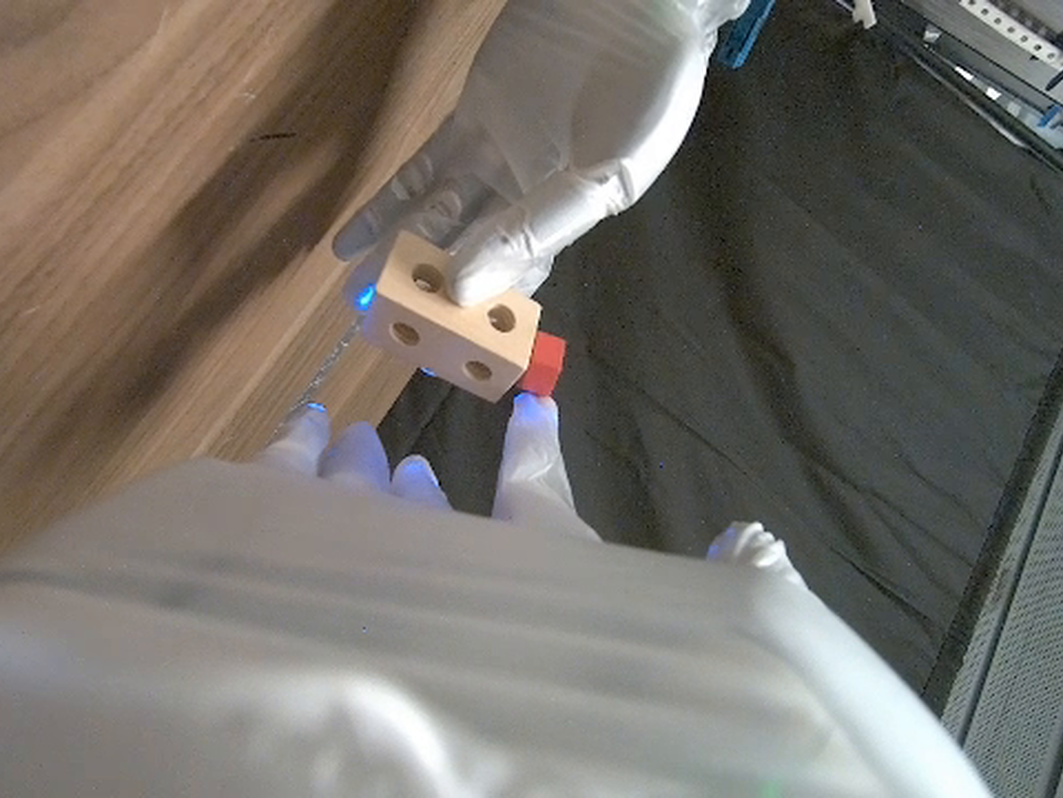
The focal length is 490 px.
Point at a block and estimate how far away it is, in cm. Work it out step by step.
Pixel: (461, 333)
Edge pixels: (377, 282), (529, 356)
Apparent span = √((529 − 377)² + (356 − 282)²) = 169 px
Actual span ≈ 6.0 cm
Depth = focal length × actual span ÷ apparent span = 490 × 6.0 ÷ 169 = 17.4 cm
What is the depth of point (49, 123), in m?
0.138
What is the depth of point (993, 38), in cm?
153.4
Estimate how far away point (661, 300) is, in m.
0.746
